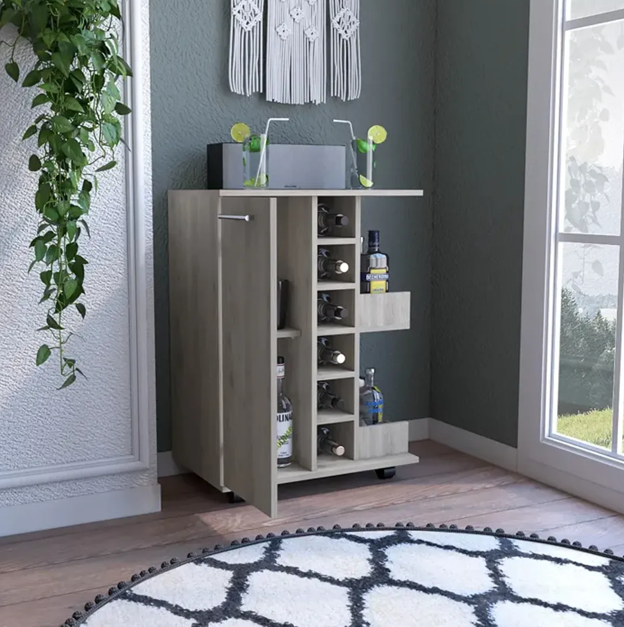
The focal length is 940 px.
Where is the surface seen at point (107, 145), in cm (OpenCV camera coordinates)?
(-52, -42, 237)

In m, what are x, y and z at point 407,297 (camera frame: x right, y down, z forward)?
(0.29, -0.05, 2.85)

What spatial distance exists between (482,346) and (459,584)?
118 centimetres

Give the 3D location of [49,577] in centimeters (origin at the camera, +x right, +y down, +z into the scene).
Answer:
(-61, 62, 220)

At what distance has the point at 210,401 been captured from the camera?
8.71 feet

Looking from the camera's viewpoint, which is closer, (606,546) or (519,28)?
(606,546)

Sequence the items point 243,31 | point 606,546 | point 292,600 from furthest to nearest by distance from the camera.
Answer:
point 243,31, point 606,546, point 292,600

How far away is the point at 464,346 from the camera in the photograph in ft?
10.6

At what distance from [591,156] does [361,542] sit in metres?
1.25

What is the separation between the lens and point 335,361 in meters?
2.77

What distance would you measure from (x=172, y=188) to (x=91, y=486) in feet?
3.02

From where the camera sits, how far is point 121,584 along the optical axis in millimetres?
2102

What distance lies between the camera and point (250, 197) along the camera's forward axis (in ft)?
7.77

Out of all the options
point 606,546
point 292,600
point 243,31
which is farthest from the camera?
point 243,31

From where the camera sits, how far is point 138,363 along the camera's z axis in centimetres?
257

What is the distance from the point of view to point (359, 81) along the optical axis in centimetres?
310

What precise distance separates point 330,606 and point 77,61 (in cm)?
144

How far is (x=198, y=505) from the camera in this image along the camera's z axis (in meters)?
2.68

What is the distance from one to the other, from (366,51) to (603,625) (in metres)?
1.97

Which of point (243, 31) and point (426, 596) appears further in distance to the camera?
point (243, 31)

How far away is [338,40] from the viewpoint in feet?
9.98

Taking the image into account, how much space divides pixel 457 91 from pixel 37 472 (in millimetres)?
1821

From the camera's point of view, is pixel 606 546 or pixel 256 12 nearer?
pixel 606 546
